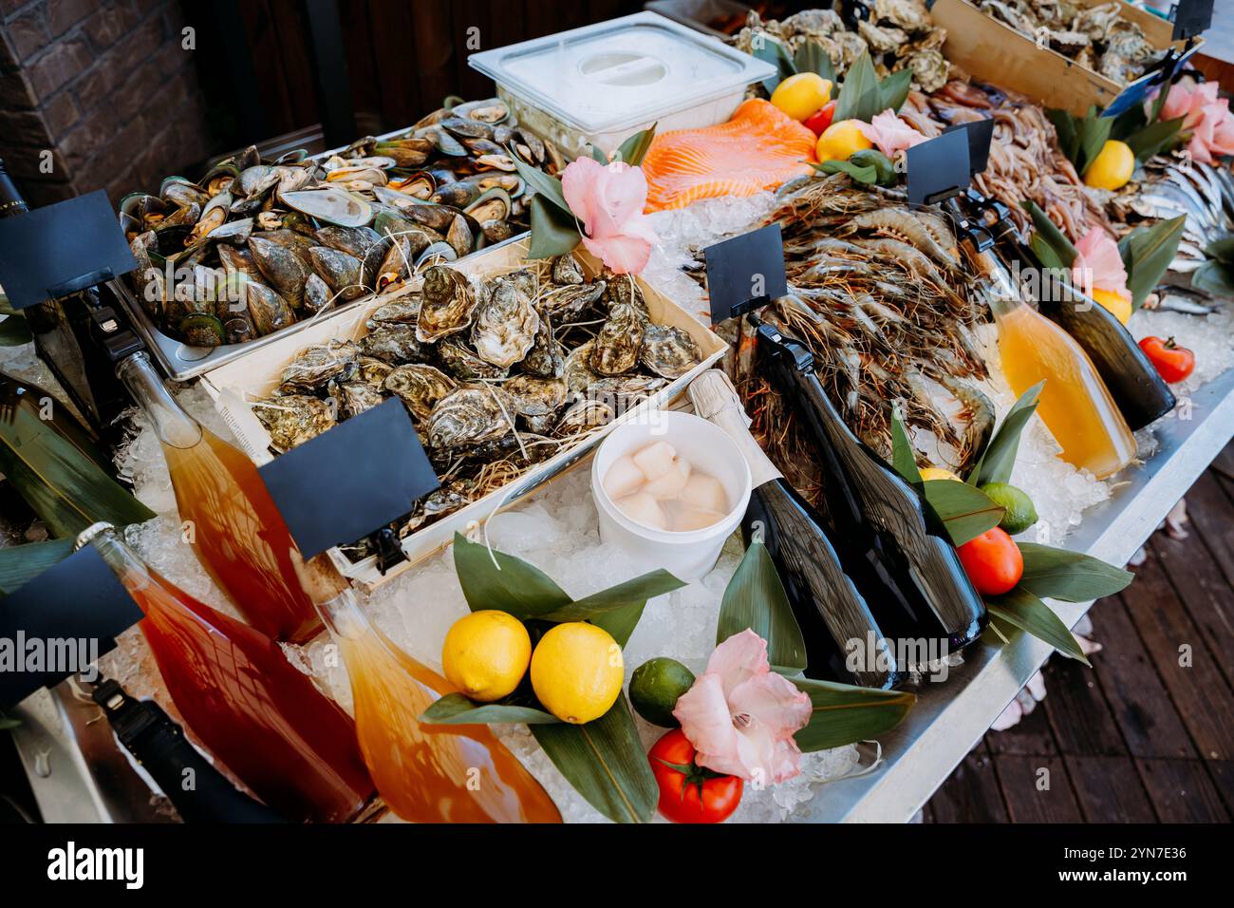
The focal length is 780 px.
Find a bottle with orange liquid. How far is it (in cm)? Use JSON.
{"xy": [246, 697], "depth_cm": 54.6}
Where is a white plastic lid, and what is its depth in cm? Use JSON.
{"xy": [621, 70], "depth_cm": 96.7}
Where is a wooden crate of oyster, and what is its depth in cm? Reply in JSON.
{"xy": [356, 320], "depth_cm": 67.3}
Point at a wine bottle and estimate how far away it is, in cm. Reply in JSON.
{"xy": [879, 521], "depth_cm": 63.0}
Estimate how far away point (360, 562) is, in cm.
52.6
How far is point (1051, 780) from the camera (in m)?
1.018
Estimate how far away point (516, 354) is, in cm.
63.6
